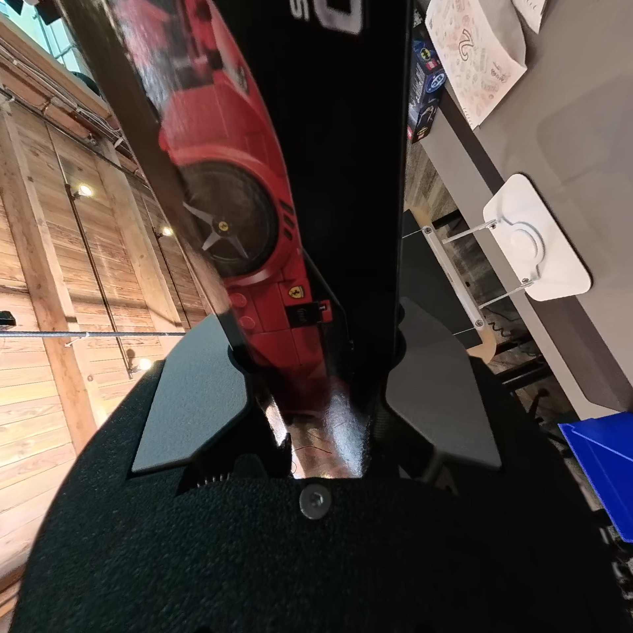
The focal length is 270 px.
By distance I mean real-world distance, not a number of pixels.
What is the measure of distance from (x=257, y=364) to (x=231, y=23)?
8.1 cm

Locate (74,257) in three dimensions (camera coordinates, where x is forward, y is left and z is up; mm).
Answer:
(2794, 2548, 623)

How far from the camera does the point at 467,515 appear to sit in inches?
1.87

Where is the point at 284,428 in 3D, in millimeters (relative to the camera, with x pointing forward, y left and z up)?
(107, 13, -45)

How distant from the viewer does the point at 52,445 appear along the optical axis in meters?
1.927

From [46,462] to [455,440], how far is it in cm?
280.7

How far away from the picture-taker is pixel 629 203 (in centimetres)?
30.8

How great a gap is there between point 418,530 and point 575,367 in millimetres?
701

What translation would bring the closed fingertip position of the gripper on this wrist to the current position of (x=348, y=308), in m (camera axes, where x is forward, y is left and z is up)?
(-0.065, -0.009, -0.006)

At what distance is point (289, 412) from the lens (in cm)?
10.3

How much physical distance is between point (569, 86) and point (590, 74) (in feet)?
0.082

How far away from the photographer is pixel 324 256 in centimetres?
7.0

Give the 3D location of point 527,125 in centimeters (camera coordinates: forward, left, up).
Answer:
(38.6, -30.6, 27.8)

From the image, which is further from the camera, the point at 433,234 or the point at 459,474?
the point at 433,234

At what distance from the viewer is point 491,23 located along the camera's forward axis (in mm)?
335

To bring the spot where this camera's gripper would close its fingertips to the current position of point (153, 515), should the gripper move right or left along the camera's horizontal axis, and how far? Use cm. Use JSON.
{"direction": "left", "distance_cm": 3.0}

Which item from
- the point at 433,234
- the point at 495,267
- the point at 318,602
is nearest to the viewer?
the point at 318,602

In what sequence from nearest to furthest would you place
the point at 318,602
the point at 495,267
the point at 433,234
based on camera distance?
1. the point at 318,602
2. the point at 433,234
3. the point at 495,267

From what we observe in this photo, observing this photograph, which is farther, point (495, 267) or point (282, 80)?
point (495, 267)

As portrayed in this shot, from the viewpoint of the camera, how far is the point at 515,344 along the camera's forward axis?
1.838 meters

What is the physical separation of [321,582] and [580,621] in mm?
38

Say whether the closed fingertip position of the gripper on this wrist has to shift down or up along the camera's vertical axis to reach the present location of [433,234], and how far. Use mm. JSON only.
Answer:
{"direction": "up", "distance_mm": 141}

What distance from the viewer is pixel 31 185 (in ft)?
7.949

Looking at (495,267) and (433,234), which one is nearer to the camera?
(433,234)

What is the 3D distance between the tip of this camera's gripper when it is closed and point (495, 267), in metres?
0.663

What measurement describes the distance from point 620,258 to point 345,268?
480 mm

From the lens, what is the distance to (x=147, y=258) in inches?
138.46
